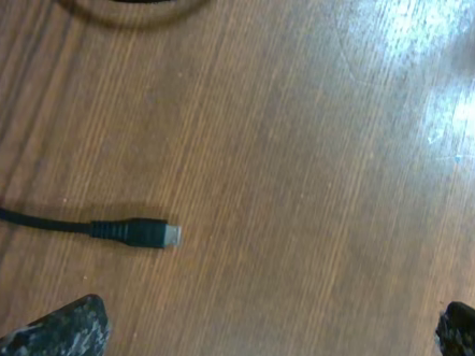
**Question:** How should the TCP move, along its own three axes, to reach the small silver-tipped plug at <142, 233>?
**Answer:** Left by 7.3 cm, down by 2.8 cm and forward by 8.5 cm

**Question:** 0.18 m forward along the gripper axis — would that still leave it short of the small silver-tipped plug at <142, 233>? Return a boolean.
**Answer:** False

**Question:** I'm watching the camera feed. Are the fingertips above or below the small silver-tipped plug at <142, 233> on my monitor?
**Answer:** Below

